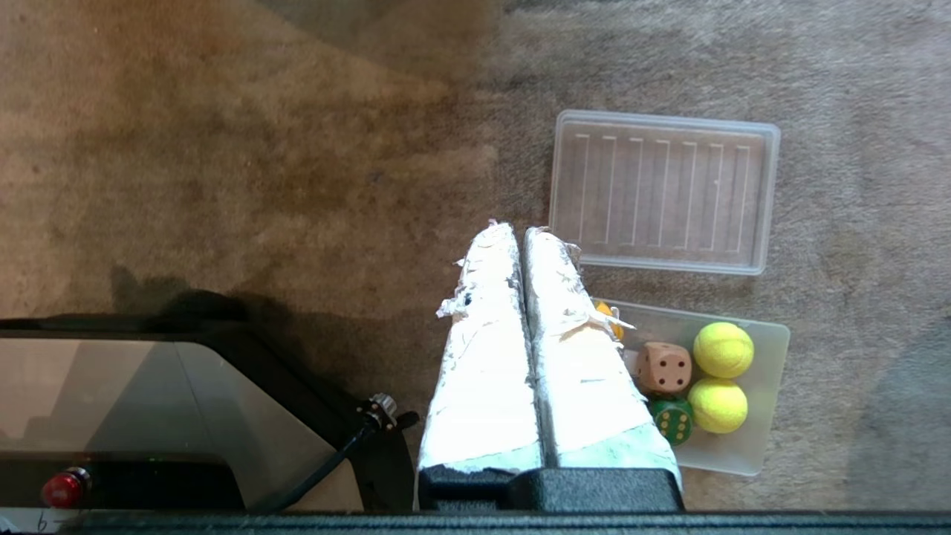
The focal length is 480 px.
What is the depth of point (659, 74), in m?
0.58
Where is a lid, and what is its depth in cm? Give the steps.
Position in the image: (662, 179)
Edges: (552, 184), (771, 200)
Size in the image = √((771 − 552)² + (200 − 184)²) = 220 px
Physical size ≈ 27.6 cm
Distance = focal length × physical size / size in the image = 480 × 27.6 / 220 = 60.2 cm
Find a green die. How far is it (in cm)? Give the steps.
Position in the image: (672, 411)
Edges: (665, 399), (685, 440)
Size in the image = √((685 − 665)² + (440 − 399)²) = 46 px
Physical size ≈ 5.4 cm
Distance = focal length × physical size / size in the image = 480 × 5.4 / 46 = 56.3 cm
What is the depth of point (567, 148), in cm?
59.2
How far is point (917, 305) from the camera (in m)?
0.61
